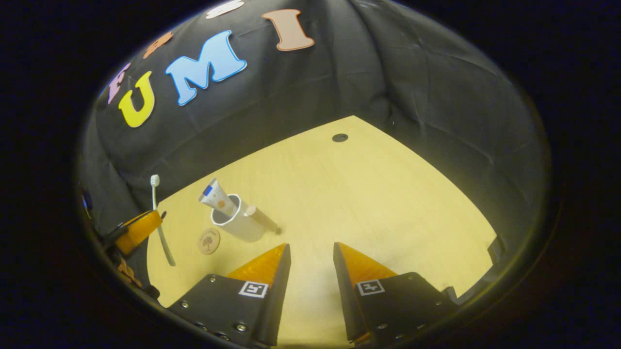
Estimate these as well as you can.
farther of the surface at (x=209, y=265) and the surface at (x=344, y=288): surface at (x=209, y=265)
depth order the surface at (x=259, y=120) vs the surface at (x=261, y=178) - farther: surface at (x=259, y=120)
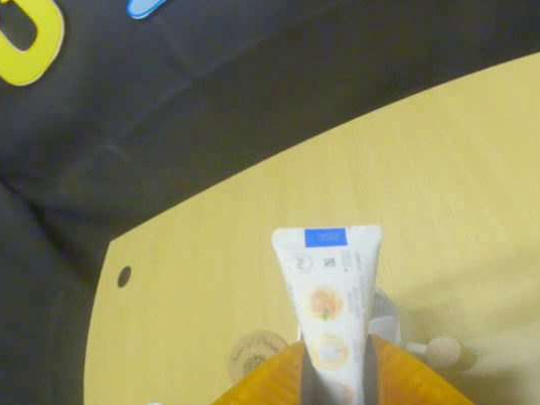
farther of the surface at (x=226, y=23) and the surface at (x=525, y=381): surface at (x=226, y=23)
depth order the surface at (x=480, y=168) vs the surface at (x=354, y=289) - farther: surface at (x=480, y=168)
